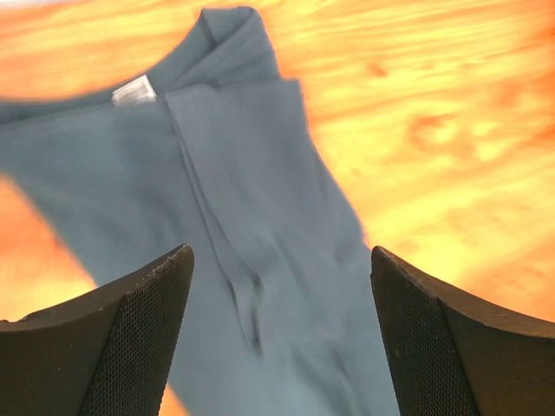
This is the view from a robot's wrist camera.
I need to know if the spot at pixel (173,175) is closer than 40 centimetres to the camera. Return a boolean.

True

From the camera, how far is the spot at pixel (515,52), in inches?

14 inches

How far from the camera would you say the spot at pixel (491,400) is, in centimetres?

7 centimetres

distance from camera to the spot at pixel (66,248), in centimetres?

23 centimetres

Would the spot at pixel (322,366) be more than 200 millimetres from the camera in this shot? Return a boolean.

True

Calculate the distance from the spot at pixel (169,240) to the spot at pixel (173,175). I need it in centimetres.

5 centimetres

